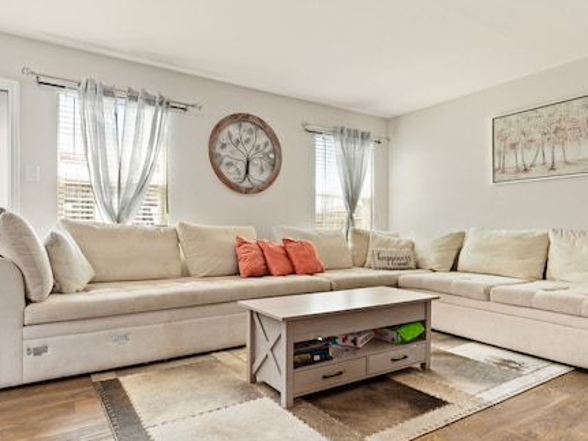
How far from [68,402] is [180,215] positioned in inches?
81.1

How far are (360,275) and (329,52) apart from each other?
6.39 ft

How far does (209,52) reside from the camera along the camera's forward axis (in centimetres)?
342

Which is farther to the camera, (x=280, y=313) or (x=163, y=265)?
(x=163, y=265)

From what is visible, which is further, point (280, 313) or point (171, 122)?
point (171, 122)

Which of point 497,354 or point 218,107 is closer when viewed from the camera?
point 497,354

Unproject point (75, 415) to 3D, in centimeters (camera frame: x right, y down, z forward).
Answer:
(-104, 93, 185)

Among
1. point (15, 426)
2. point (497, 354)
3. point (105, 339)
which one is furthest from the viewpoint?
point (497, 354)

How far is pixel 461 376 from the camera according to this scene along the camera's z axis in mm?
2421

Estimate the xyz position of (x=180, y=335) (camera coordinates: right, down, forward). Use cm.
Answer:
(-76, 77, 265)

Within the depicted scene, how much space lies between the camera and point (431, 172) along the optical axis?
4839 millimetres

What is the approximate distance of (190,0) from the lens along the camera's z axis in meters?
2.64

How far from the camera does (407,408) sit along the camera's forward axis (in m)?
1.96

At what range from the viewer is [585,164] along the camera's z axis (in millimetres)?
3505

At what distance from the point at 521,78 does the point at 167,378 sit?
4.10m

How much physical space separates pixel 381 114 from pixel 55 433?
4.73 meters

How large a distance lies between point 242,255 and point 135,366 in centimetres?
128

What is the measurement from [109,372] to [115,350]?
14cm

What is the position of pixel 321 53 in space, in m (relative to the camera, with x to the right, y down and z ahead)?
(0.23, -1.40, 3.45)

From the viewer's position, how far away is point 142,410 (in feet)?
6.26

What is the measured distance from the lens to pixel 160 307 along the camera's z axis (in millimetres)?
2577

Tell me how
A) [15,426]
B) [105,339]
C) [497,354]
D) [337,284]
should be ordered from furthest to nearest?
[337,284], [497,354], [105,339], [15,426]

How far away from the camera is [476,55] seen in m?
3.47
